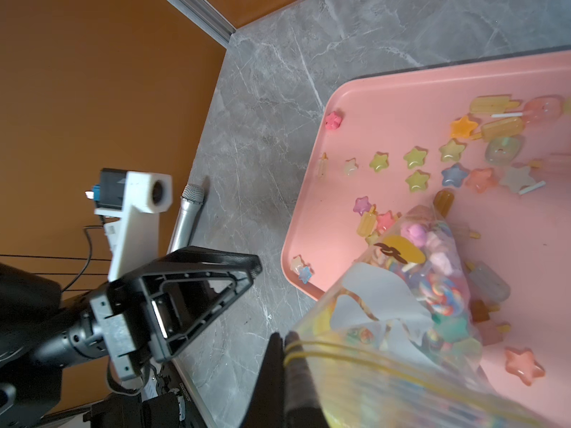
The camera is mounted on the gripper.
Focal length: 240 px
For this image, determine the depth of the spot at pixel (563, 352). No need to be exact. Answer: 17 cm
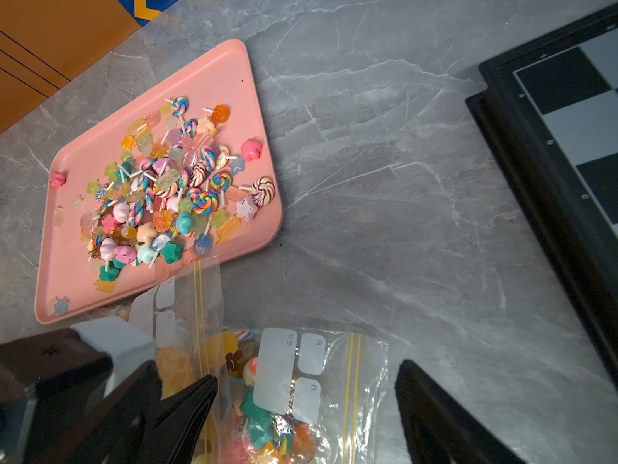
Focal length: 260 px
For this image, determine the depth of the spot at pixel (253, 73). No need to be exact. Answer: 32 cm
